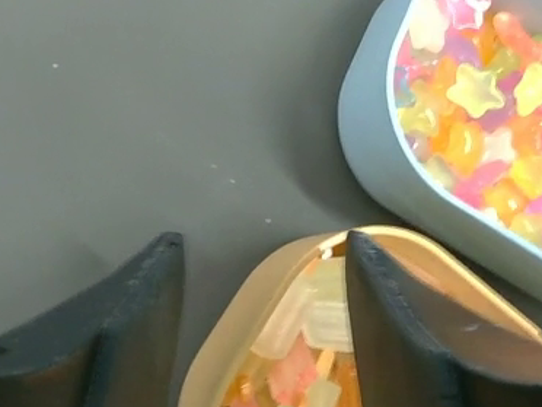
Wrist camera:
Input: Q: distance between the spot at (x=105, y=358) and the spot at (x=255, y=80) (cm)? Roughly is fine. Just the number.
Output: 14
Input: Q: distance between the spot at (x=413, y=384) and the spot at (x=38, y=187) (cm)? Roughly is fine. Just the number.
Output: 13
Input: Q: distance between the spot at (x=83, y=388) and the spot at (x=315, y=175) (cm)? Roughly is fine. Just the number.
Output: 15
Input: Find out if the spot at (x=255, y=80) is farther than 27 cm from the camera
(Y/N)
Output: N
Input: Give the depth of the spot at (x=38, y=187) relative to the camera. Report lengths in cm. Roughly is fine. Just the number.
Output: 17
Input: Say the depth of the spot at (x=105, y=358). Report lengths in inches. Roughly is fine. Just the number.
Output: 3
